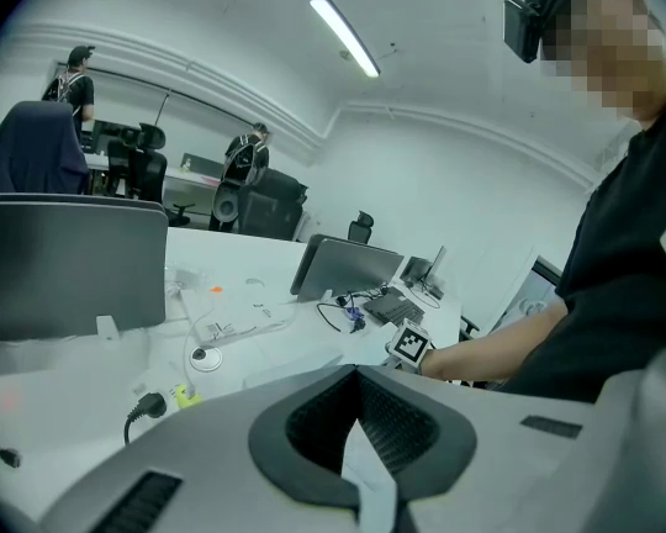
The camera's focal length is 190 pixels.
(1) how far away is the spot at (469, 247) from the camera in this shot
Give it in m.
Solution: approximately 1.992m
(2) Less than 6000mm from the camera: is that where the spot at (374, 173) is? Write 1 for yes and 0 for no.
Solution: 1
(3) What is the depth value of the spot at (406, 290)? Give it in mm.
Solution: approximately 1404mm
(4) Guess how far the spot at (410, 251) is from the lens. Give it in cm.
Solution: approximately 248.7cm
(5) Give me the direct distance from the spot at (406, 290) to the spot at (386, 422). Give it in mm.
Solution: approximately 1452mm
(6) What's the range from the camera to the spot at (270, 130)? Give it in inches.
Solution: approximately 113.7in
